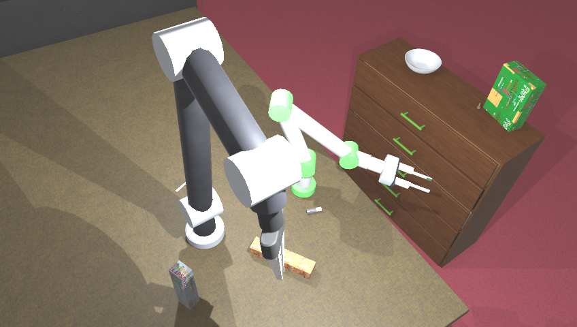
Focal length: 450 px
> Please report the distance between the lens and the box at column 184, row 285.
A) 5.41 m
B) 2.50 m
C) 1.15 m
C
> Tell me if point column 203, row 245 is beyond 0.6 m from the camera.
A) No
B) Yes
B
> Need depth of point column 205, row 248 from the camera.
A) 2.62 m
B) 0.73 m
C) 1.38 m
C
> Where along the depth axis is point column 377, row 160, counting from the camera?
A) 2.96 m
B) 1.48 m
B
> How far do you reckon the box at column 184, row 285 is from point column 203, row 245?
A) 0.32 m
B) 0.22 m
B
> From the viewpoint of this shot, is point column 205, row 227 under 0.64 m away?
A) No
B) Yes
A
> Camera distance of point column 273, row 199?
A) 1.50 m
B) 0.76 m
B
